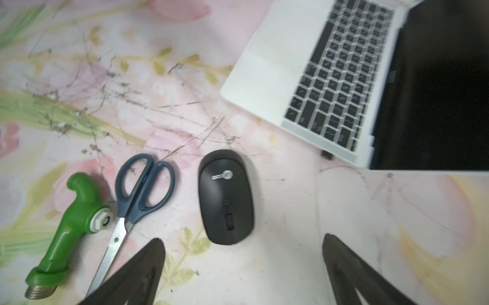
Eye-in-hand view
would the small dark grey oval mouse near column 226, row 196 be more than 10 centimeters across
no
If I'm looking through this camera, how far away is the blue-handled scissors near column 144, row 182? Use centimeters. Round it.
20 centimeters
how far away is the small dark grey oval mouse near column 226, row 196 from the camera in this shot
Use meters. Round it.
0.18 meters
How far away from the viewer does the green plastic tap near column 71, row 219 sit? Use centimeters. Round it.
17 centimeters
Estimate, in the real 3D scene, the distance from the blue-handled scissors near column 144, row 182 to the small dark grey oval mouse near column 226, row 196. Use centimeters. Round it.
10 centimeters
